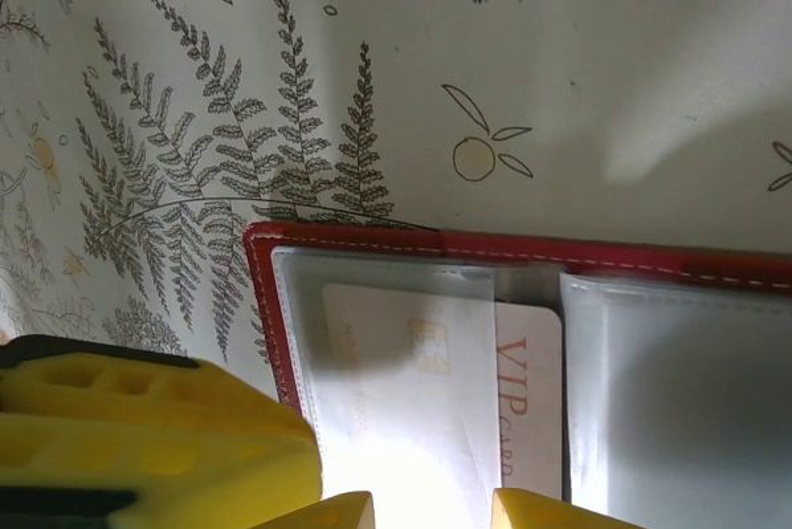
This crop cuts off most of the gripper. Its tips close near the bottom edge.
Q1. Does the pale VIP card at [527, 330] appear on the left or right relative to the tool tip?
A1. right

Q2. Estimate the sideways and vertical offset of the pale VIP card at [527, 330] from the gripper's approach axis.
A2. right 0.017 metres, up 0.030 metres

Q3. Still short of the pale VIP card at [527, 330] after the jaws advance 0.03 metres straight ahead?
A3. no

